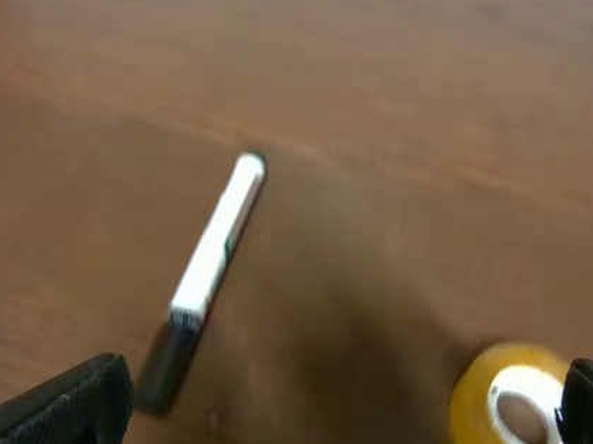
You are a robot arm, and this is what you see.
Does pixel (17,19) fall at a range of less than 20 centimeters from the camera? nope
Does pixel (493,382) fall at a range of less than 40 centimeters from the camera? yep
Does pixel (73,178) fall at a range of less than 20 centimeters from the camera? nope
Does pixel (170,43) fall at a range of less than 10 centimeters from the camera? nope
Does pixel (412,144) fall at a range of less than 14 centimeters from the camera? nope
Does pixel (491,208) fall at a range of less than 56 centimeters from the camera? yep
